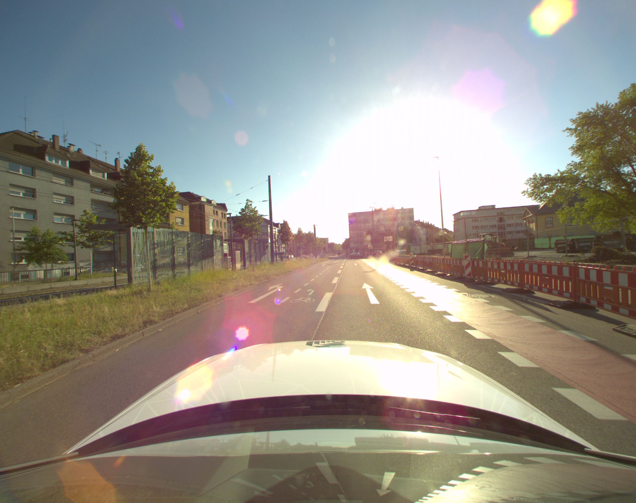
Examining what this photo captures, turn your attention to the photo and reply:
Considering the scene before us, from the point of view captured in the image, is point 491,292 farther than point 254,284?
No

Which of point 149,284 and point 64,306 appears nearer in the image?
point 64,306

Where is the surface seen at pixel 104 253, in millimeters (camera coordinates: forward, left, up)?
(40252, 36869, -485)

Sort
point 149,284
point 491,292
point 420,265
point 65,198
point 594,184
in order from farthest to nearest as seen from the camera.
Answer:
1. point 65,198
2. point 594,184
3. point 420,265
4. point 149,284
5. point 491,292

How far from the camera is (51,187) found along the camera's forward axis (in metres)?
32.6

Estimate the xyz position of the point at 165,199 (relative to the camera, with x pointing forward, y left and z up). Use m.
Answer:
(9.43, 6.23, 1.98)

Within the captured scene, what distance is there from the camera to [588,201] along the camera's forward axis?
32.2 meters

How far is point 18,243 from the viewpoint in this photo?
95.2 feet

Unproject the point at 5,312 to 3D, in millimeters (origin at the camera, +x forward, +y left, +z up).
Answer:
(5696, 7596, -1462)

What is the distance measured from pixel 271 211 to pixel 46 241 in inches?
1109

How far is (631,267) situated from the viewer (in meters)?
7.58

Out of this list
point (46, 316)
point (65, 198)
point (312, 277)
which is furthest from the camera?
point (65, 198)

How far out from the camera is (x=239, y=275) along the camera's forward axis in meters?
15.8

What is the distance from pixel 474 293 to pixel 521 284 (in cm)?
176

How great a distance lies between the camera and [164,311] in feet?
20.5

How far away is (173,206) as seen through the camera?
943cm

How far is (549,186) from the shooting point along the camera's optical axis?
3226cm

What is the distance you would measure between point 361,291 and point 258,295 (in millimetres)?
3912

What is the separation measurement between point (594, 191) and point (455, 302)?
1669 inches

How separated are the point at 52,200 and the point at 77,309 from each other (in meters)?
40.8

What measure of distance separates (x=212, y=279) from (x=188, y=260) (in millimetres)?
2105

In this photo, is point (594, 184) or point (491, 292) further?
point (594, 184)

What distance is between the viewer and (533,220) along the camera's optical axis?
211ft
